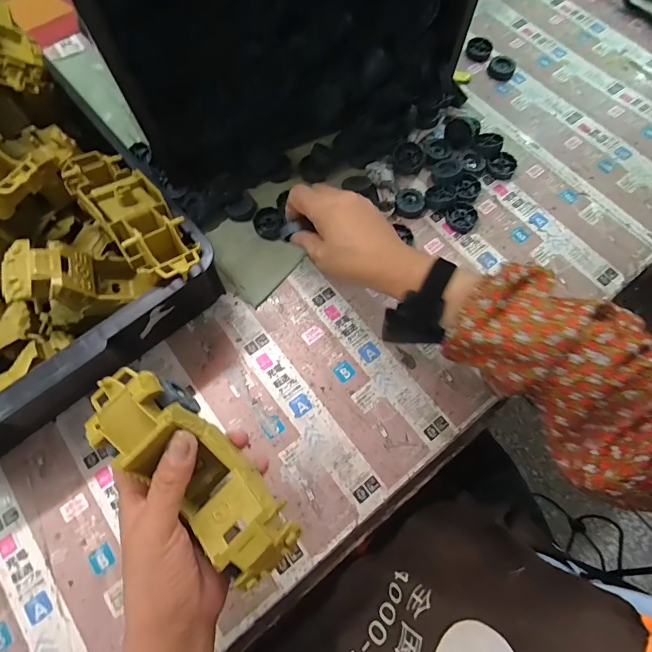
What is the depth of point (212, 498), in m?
0.245
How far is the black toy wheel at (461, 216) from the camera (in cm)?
48.5
